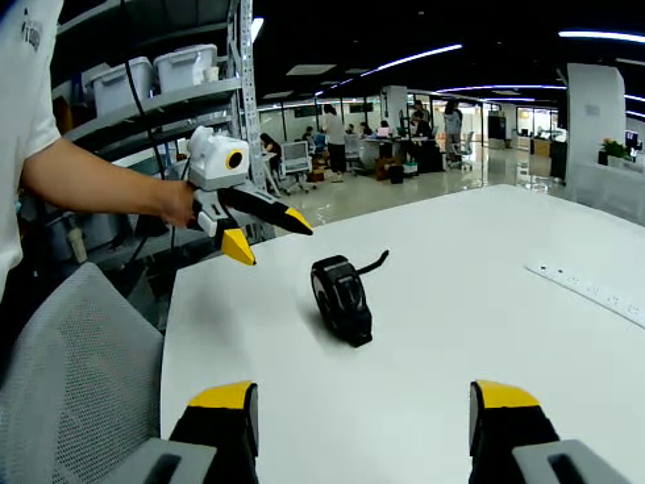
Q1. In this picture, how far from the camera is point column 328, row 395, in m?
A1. 0.248 metres.

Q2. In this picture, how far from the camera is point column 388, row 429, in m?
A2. 0.199 metres.

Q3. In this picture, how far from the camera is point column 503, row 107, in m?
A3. 4.486 metres.

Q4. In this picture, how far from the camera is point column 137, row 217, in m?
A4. 1.124 metres.

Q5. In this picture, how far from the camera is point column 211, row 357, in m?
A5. 0.320 metres.

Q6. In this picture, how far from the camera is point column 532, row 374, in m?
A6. 0.203 metres.

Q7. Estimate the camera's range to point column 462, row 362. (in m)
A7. 0.249 metres.

